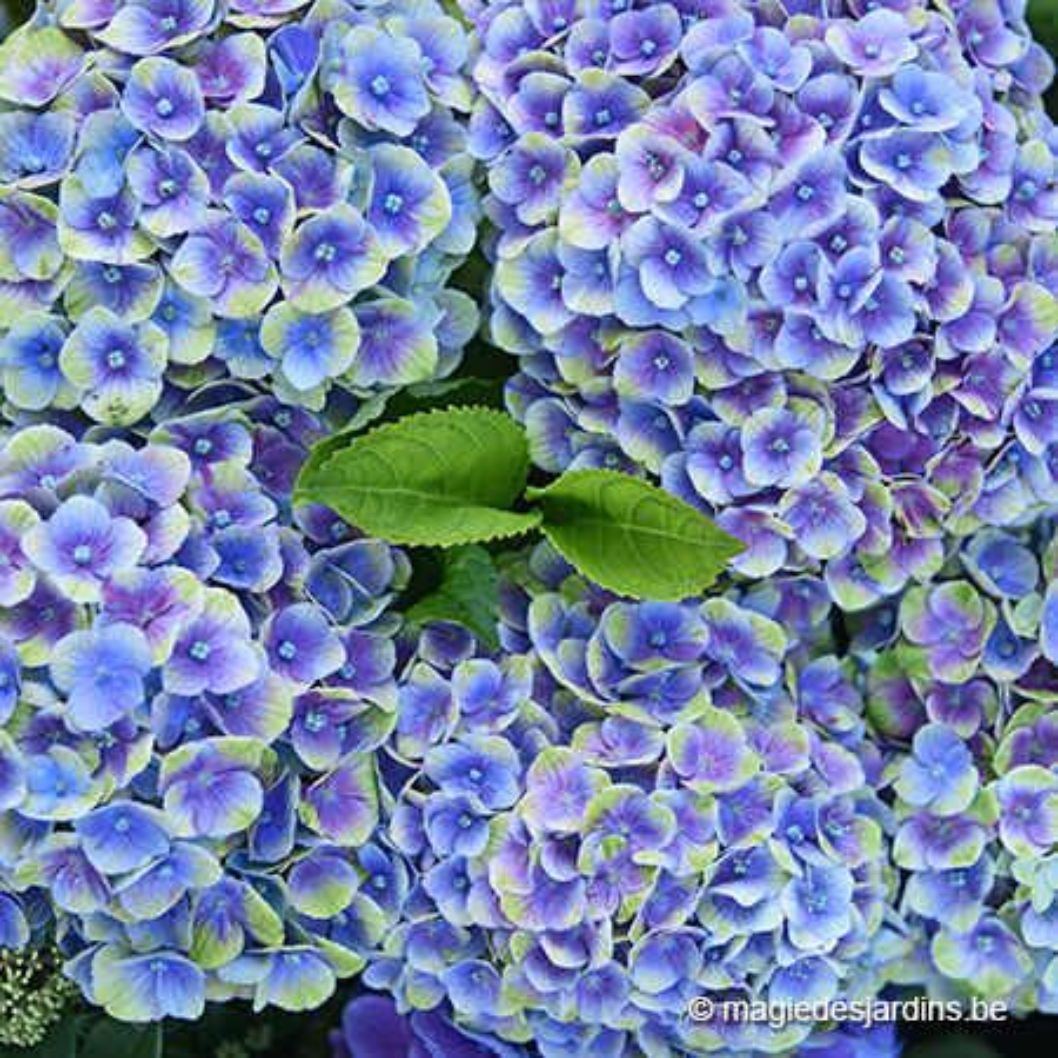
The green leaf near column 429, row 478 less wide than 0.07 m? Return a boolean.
True
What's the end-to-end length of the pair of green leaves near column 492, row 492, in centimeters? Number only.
14.5
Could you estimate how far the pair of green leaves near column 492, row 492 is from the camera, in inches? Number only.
31.2
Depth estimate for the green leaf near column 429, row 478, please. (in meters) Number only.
0.767
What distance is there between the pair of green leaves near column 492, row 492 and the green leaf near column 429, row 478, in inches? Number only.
1.3
